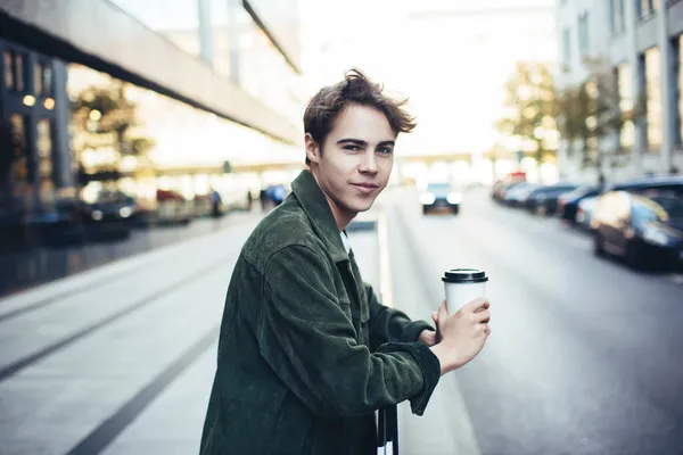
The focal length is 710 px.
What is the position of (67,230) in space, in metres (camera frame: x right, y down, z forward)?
(-8.55, 0.09, 22.33)

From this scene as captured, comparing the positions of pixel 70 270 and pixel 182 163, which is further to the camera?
pixel 182 163

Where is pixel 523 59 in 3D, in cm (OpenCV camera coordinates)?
(1241, -1147, 4884)

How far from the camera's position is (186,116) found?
89.2ft

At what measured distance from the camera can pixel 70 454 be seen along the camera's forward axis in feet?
14.3

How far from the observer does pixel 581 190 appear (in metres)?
24.7

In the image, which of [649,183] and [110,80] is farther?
[110,80]

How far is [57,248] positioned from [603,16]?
2849 centimetres

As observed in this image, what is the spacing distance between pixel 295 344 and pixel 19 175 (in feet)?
71.5

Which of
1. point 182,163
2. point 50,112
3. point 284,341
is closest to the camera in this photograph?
point 284,341

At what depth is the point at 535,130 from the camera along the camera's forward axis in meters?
51.5

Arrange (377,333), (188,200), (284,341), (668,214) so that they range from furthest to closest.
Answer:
(188,200) > (668,214) > (377,333) > (284,341)

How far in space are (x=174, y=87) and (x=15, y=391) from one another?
28.8 ft

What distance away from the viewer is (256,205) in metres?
59.4

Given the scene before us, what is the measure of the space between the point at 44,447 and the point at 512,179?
64407 millimetres

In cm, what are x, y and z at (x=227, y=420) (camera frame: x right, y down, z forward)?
(-26, 43, 161)

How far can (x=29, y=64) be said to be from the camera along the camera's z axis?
76.3 ft

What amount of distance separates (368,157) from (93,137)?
32.4 meters

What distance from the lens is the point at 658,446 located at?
426cm

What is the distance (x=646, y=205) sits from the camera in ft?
43.9

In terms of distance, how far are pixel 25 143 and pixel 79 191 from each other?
230 centimetres

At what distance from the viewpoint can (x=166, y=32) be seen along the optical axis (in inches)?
540

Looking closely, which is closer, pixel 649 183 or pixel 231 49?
pixel 649 183
